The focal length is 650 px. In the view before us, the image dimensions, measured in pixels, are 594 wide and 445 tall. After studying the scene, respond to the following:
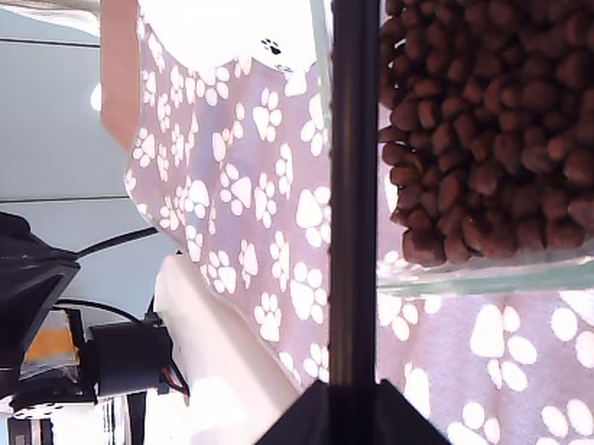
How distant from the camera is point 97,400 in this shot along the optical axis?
20.93 inches

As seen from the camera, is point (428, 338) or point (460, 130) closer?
point (460, 130)

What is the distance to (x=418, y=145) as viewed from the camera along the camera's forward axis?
7.75 inches

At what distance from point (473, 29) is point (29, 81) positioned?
194.4 centimetres

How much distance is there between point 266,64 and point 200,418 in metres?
0.286

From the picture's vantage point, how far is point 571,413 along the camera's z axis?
8.06 inches

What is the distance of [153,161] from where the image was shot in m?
0.618

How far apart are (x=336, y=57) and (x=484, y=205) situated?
0.232 ft

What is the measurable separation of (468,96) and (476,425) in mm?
131

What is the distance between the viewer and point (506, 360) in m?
0.228

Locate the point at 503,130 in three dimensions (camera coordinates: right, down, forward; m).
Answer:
(0.055, -0.024, 0.172)

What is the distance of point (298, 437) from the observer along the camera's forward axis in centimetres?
10.2

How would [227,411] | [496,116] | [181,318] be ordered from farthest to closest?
[181,318]
[227,411]
[496,116]

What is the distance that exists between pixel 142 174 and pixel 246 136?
9.37 inches

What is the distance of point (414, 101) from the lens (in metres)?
0.196

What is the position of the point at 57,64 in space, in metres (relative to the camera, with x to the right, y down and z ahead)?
(-0.673, -0.443, 1.937)

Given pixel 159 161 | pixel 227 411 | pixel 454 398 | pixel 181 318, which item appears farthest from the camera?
pixel 159 161

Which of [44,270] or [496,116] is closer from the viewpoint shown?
[496,116]

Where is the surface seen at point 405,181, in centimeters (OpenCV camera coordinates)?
(3.3, -1.3, 20.1)

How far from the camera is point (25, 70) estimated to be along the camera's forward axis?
1.919 meters

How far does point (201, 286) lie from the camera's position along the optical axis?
0.516 m

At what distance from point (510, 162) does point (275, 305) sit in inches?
10.11

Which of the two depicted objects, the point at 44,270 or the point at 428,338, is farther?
the point at 44,270
